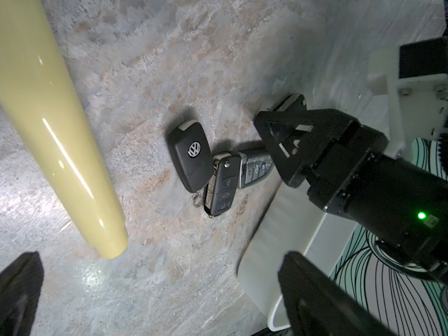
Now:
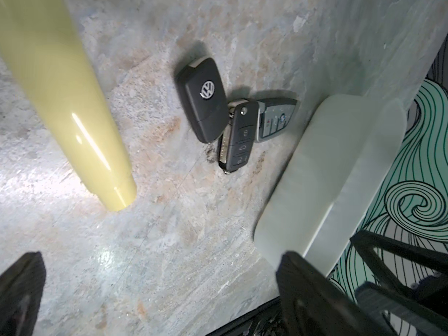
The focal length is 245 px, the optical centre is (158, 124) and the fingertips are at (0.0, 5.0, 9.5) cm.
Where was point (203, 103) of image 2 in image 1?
[190, 161]
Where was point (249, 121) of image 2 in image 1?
[232, 172]
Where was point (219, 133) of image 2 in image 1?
[204, 183]
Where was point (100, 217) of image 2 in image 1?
[93, 260]
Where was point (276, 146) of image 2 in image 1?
[258, 189]
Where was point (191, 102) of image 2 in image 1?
[179, 159]
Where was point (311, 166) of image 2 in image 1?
[290, 209]
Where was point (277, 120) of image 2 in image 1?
[258, 168]
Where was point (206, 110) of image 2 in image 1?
[192, 166]
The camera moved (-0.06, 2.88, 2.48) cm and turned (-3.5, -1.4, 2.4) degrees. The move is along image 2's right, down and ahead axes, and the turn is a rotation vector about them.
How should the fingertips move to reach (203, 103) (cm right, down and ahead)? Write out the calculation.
Same point in image 1: (190, 161)
Lens distortion: small, but non-square pixels can throw off triangulation
Estimated depth ≈ 17.6 cm
Right of the camera = (x - centre x) × depth / focal length = (203 - 158) × 17.6 / 245 = 3.2 cm
Down from the camera = (y - centre y) × depth / focal length = (103 - 124) × 17.6 / 245 = -1.5 cm
Offset = (right, down, depth) - fingertips = (3.2, -1.5, 17.6) - (0.0, 5.0, 9.5) = (3.2, -6.5, 8.1) cm
Between the fingers? no
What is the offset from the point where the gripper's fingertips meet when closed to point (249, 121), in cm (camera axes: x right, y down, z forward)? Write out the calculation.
Same point in image 1: (232, 172)
Lens distortion: small, but non-square pixels can throw off triangulation
Estimated depth ≈ 21.4 cm
Right of the camera = (x - centre x) × depth / focal length = (249 - 158) × 21.4 / 245 = 7.9 cm
Down from the camera = (y - centre y) × depth / focal length = (121 - 124) × 21.4 / 245 = -0.3 cm
Offset = (right, down, depth) - fingertips = (7.9, -0.3, 21.4) - (0.0, 5.0, 9.5) = (7.9, -5.3, 11.9) cm
Between the fingers? no
